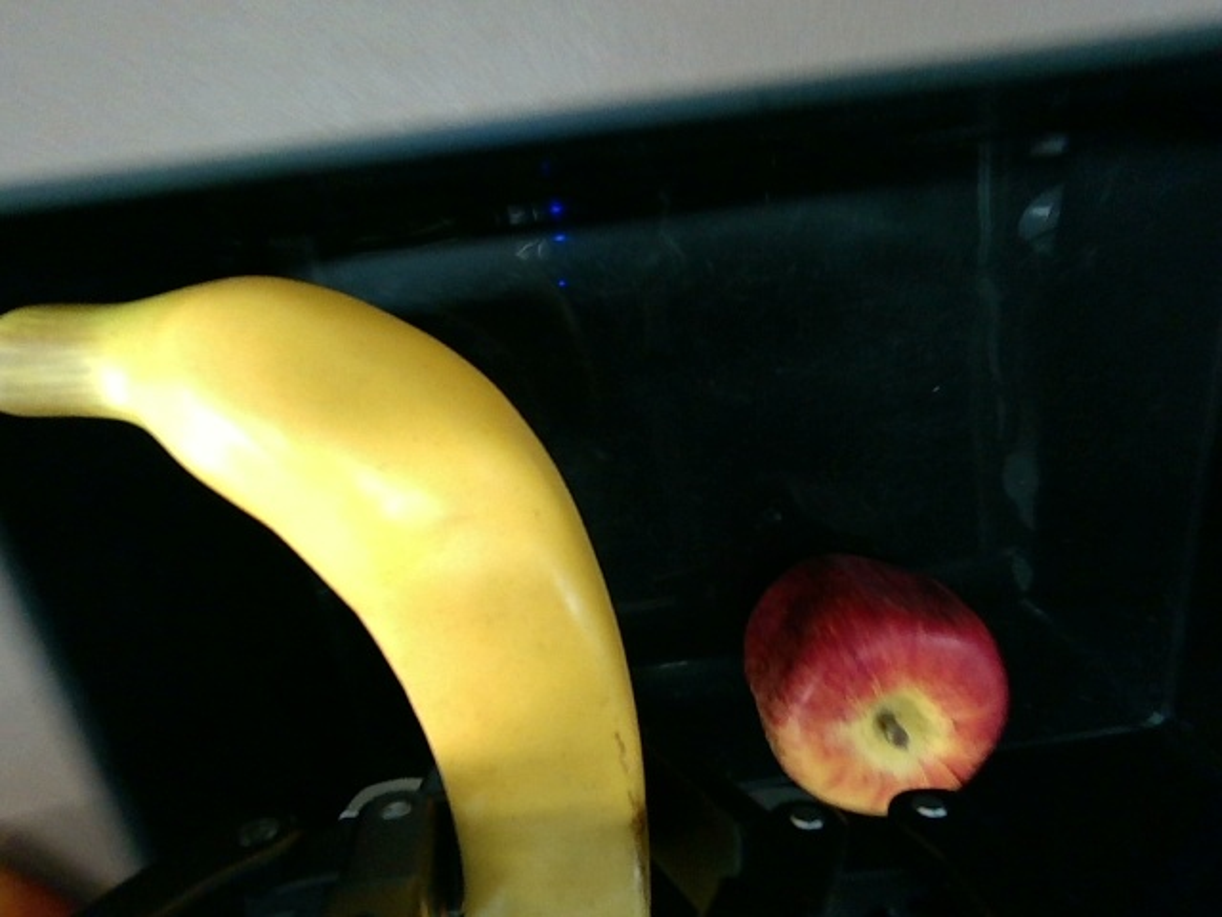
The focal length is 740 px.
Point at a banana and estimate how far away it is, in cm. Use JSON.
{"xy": [440, 554], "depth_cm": 10.8}
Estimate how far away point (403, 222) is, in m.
0.211
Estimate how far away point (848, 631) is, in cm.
23.2
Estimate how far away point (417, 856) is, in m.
0.101
